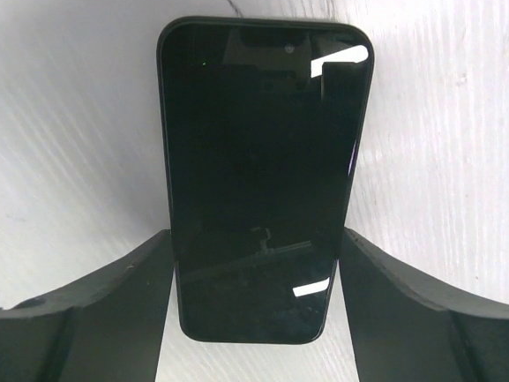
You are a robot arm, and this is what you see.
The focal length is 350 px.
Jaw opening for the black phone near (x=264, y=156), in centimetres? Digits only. 7.1
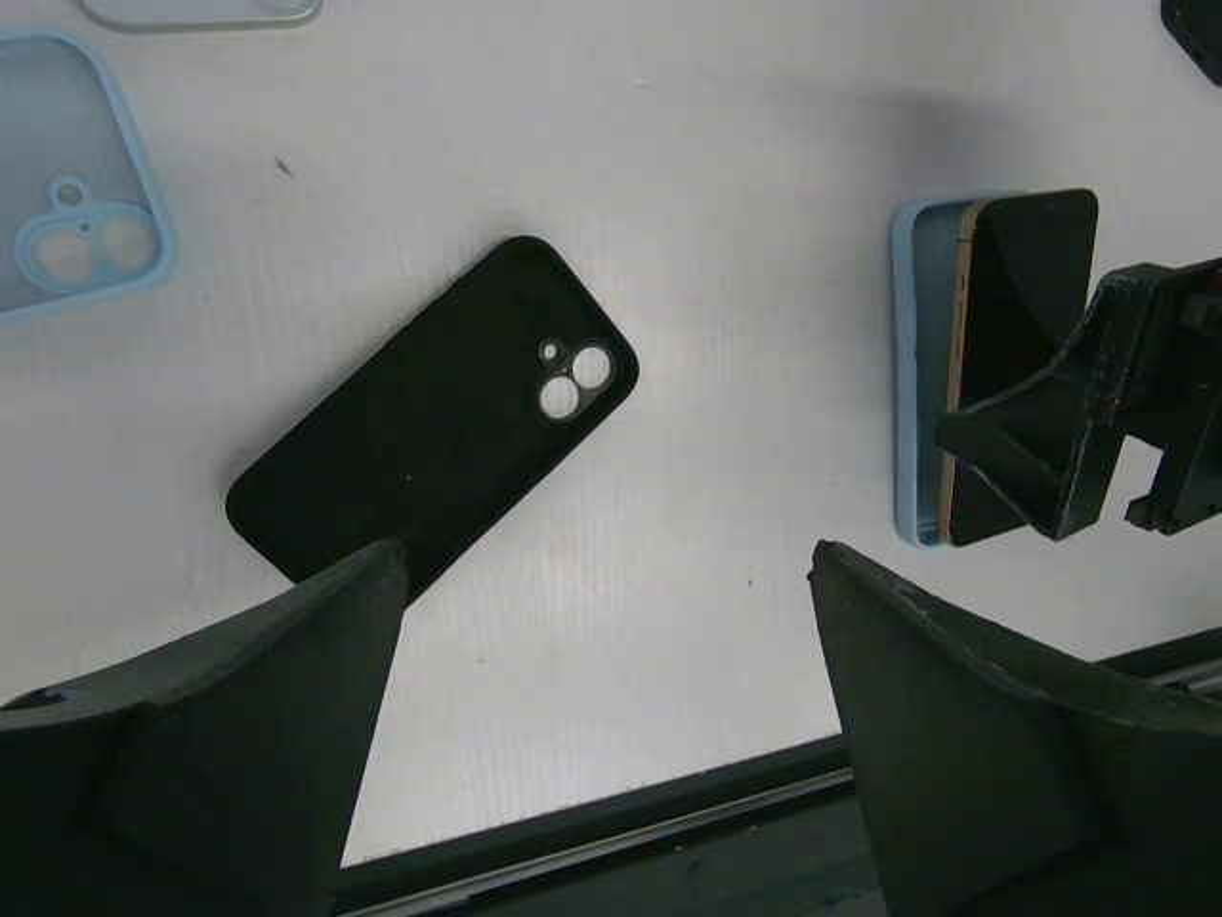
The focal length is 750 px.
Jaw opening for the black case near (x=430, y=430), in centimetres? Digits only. 7.7
